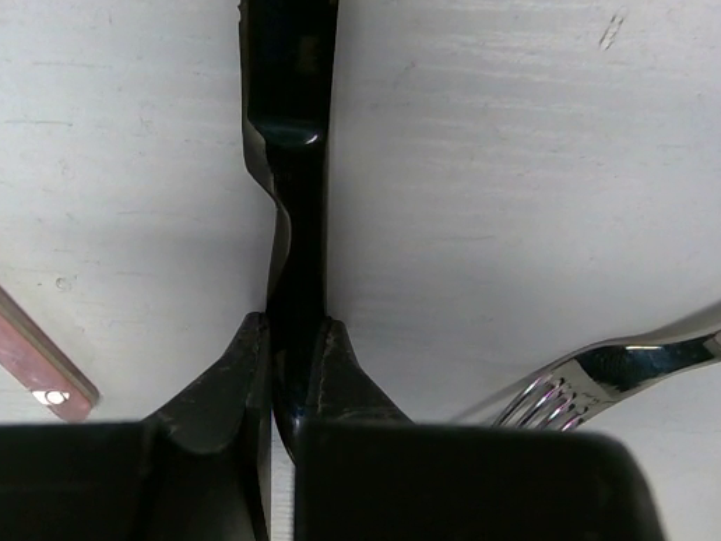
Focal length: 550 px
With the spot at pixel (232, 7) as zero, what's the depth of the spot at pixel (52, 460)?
My estimate is -7.5 cm.
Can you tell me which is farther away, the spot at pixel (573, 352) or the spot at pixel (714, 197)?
Farther: the spot at pixel (573, 352)
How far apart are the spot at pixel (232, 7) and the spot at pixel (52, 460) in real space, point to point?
That's roughly 9.9 cm.
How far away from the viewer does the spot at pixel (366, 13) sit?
The depth is 10.7 cm.
